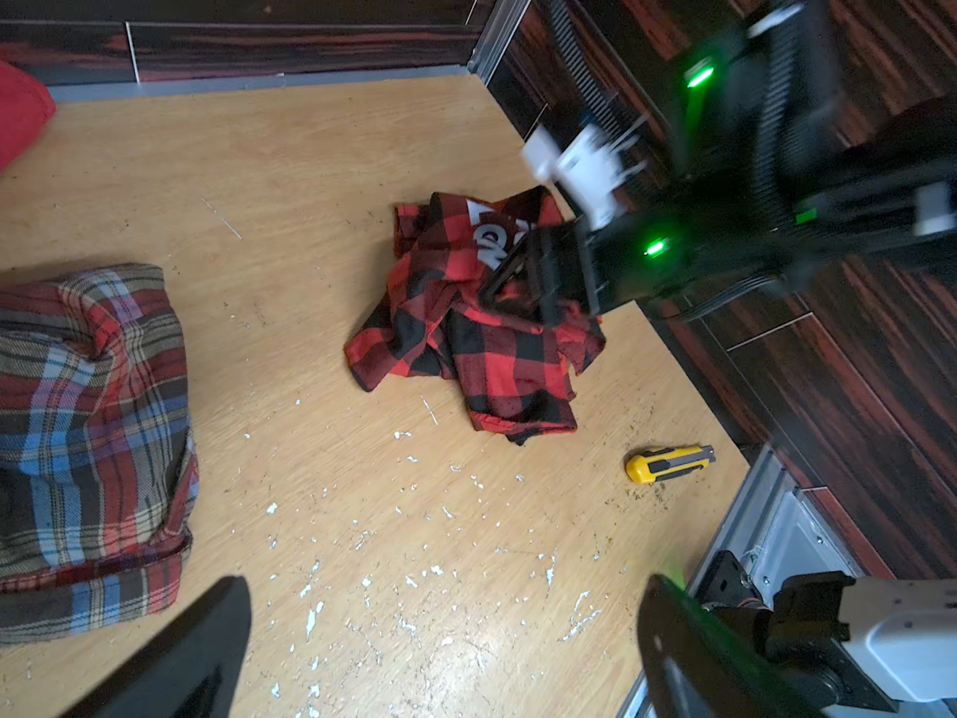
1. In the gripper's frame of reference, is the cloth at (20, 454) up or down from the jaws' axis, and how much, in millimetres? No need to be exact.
44 millimeters down
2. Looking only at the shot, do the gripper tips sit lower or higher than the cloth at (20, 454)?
lower
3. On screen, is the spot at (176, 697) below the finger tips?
yes
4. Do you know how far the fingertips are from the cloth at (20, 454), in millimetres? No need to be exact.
240 millimeters
